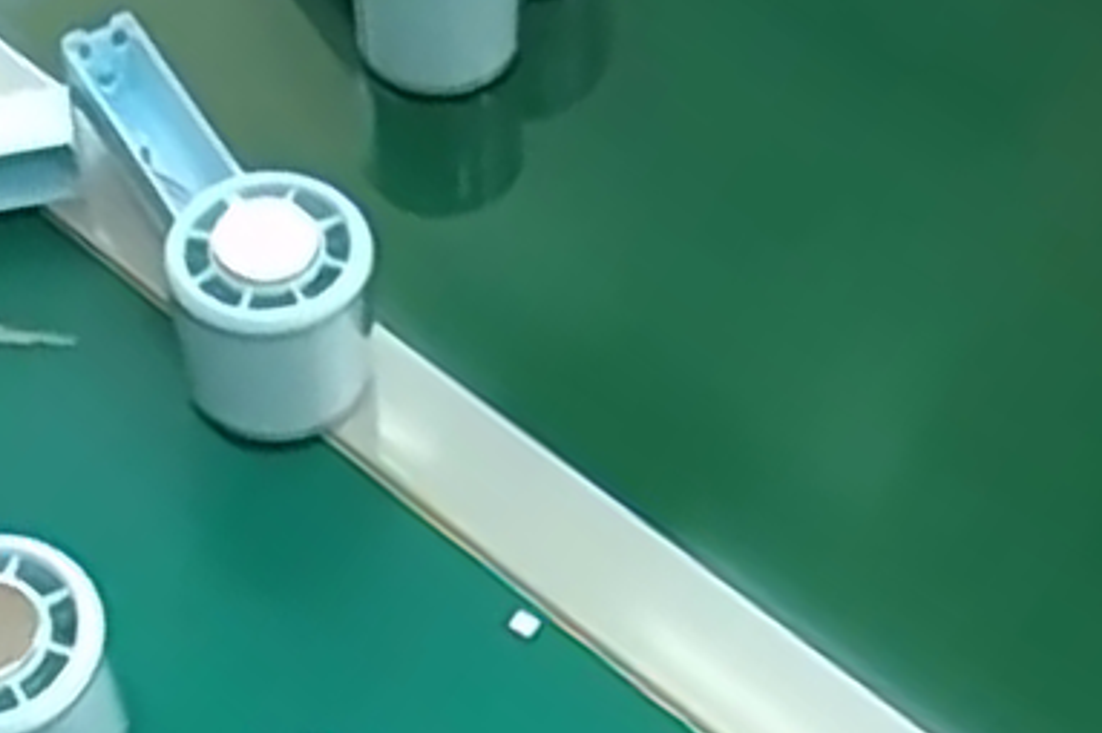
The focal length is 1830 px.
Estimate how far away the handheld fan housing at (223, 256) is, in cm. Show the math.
Opposite edges: (127, 12), (297, 443)
Physical size ≈ 14.1 cm
Apparent size = √((297 − 127)² + (443 − 12)²) = 463 px
Depth = focal length × physical size / apparent size = 1830 × 14.1 / 463 = 55.7 cm
